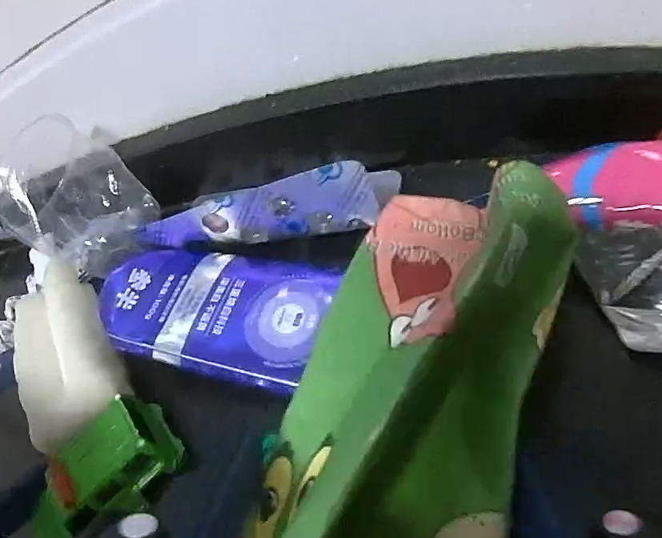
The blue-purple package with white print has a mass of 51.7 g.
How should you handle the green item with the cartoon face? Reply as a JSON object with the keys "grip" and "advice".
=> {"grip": "gentle pinch", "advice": "Hold it by an edge and avoid squeezing hard, so it doesn't crumple."}
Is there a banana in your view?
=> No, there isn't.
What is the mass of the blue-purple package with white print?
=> 51.7 g
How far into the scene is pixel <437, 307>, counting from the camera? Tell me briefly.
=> 0.100 m.
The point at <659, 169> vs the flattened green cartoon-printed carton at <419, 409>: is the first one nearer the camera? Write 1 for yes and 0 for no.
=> 0
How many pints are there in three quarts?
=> Six pints
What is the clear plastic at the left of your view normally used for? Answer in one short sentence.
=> Clear plastic like that is normally used for packaging and protecting items.
